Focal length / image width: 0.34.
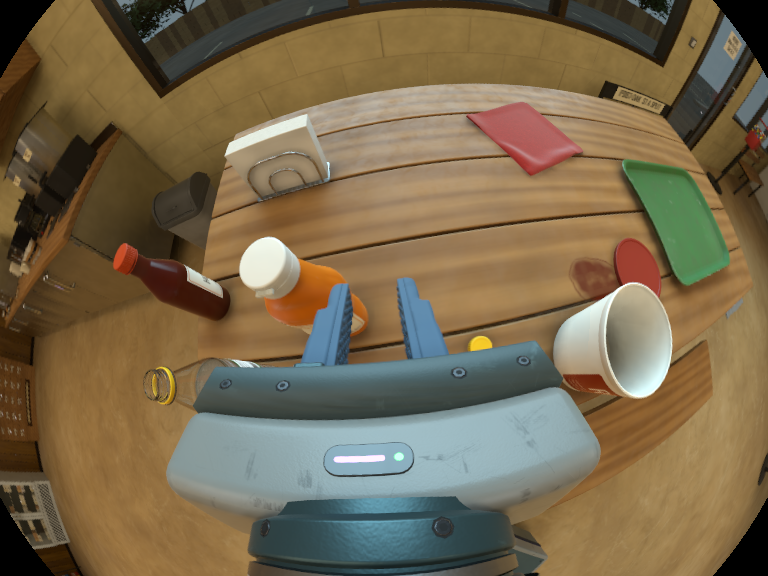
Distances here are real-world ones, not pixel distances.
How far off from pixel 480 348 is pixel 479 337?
14mm

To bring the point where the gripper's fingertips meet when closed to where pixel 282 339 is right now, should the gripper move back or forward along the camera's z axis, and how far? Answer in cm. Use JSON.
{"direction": "forward", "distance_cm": 19.8}

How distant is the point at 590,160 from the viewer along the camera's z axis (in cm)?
40.6

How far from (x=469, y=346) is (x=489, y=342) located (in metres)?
0.027

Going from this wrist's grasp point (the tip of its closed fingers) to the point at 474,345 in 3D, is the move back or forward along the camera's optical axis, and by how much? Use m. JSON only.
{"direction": "forward", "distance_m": 0.153}

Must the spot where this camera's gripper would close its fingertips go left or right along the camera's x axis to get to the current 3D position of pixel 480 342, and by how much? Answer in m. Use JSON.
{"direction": "right", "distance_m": 0.129}

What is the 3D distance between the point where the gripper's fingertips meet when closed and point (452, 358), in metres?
0.095

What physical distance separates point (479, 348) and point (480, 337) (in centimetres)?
1.4

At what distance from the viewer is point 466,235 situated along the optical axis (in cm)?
38.0

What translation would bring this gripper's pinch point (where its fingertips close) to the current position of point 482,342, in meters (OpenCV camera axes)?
(0.132, 0.065, 0.153)

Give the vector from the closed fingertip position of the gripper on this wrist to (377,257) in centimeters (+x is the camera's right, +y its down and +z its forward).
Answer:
(-0.3, -4.9, 22.1)

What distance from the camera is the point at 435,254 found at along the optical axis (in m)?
0.375

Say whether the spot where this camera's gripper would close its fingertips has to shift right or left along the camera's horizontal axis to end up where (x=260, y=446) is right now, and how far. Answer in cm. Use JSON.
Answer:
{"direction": "left", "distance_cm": 2.3}

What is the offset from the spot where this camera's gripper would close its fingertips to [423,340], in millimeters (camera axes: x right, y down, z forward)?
(22, 16, -61)

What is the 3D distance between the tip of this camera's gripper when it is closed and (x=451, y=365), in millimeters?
97

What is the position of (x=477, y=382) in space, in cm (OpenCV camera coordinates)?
(2.5, 2.5, 6.5)

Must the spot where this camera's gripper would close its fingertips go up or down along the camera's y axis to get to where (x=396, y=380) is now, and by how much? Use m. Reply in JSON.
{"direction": "down", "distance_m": 0.021}

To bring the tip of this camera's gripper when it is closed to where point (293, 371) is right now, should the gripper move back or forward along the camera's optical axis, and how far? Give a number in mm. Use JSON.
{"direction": "back", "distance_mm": 89}

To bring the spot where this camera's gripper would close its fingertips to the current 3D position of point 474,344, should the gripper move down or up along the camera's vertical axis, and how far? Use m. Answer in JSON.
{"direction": "down", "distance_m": 0.068}

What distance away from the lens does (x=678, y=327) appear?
0.897 feet
